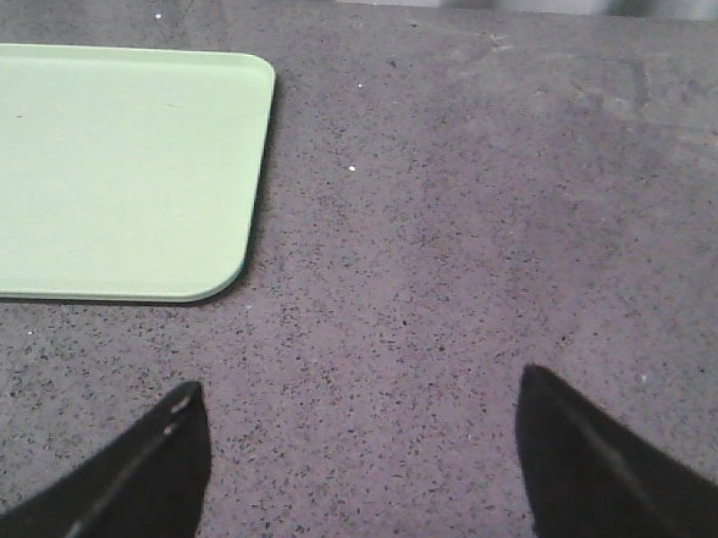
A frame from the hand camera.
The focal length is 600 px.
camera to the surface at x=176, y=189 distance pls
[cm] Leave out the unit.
42.3

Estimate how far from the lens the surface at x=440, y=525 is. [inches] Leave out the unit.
11.3

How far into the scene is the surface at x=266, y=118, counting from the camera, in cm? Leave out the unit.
46.8

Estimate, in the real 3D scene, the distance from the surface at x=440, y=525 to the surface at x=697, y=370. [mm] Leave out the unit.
178

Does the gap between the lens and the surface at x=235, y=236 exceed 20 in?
No

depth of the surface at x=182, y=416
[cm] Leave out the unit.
9.8

